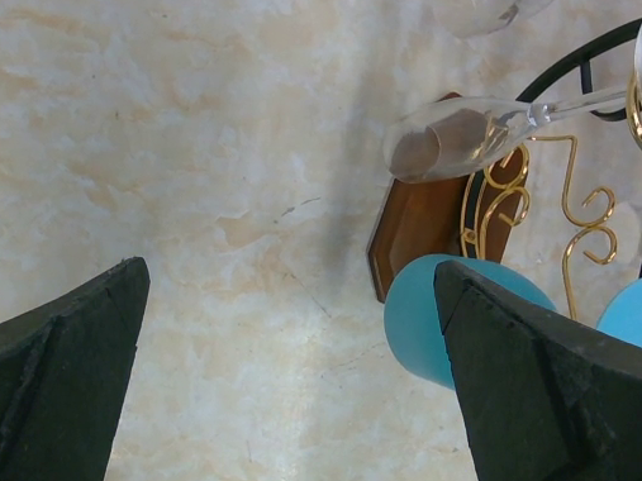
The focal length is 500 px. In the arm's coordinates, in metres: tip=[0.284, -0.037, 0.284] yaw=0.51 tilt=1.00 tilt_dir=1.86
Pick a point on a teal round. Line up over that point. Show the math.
Teal round: pixel (415, 341)
Going straight down, the gripper lands at: (191, 262)
Error right in the image ≈ 0.117 m
Error up in the image ≈ -0.046 m
Image right, in the arm's axes = (cos(yaw), sin(yaw)) = (cos(0.51), sin(0.51)) = (0.873, 0.488)
Image up, in the arm's axes = (-sin(yaw), cos(yaw)) = (-0.488, 0.873)
Move = error right × image right + error up × image up = 0.117 × (0.873, 0.488) + (-0.046) × (-0.488, 0.873) = (0.125, 0.017) m
Goal = tip + move = (0.284, -0.037) + (0.125, 0.017) = (0.409, -0.020) m
Distance to move = √(0.125² + 0.017²) = 0.126 m
Lined up before moving (within 0.02 m)? 0.126 ≥ 0.02, so no
